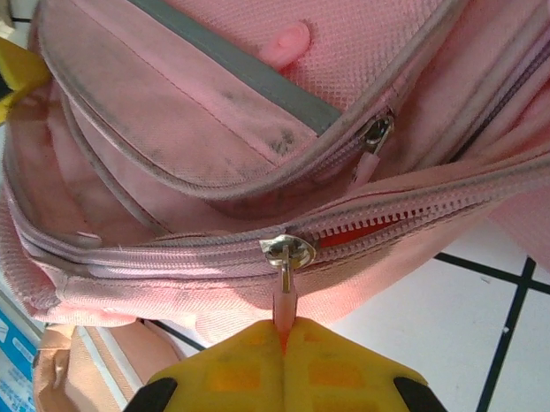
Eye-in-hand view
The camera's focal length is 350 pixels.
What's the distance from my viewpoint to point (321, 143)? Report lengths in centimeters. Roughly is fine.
12 cm
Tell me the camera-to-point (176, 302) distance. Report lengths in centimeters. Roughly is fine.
13 cm
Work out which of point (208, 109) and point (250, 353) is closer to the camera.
Point (250, 353)
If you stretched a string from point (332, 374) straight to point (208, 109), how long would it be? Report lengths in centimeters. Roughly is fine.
11 cm
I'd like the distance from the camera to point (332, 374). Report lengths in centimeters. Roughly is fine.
7 cm
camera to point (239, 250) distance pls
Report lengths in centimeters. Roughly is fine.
11 cm
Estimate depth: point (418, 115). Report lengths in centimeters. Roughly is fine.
13 cm
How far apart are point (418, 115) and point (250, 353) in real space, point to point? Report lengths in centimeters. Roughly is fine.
10 cm
